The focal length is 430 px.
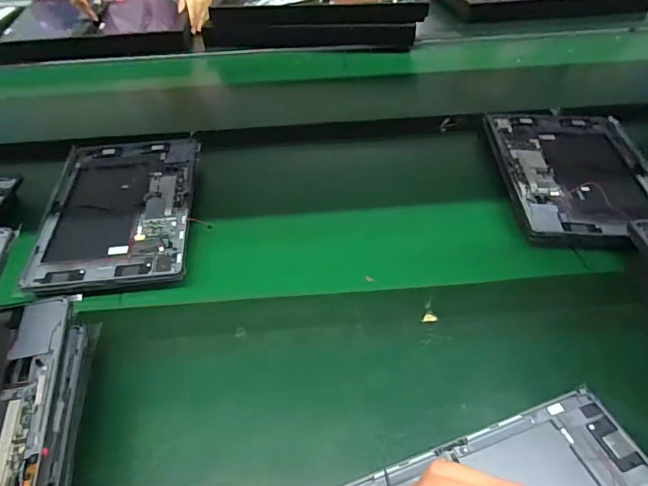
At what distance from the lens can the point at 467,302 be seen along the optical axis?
1.459ft

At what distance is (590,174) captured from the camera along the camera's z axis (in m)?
0.582

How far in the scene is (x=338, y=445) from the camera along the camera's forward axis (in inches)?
13.66

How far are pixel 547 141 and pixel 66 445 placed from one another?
2.164ft

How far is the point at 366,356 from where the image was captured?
39.7 cm

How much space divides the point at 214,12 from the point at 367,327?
29.57 inches

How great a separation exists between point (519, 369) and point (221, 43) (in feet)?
2.772

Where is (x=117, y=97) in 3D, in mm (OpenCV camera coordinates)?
(-582, -406, 1208)

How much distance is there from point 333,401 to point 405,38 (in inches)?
30.48

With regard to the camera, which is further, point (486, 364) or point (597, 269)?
point (597, 269)

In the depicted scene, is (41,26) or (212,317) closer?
(212,317)

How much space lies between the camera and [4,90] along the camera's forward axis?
1.004m

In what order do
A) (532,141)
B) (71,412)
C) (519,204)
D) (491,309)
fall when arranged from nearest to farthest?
(71,412), (491,309), (519,204), (532,141)

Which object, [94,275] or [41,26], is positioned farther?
[41,26]

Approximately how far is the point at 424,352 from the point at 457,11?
2.895 ft

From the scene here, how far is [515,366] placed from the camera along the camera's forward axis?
0.400 metres

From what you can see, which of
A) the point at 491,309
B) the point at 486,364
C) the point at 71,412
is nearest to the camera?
the point at 71,412

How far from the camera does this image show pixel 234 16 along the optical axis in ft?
2.915

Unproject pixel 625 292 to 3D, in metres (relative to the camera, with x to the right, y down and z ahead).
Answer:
(0.301, 0.052, 0.447)

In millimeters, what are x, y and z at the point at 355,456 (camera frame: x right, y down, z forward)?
(25, 173, 340)

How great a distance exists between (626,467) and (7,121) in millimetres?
1406

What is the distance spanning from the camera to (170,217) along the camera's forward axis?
492mm

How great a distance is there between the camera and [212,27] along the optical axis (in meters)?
0.894
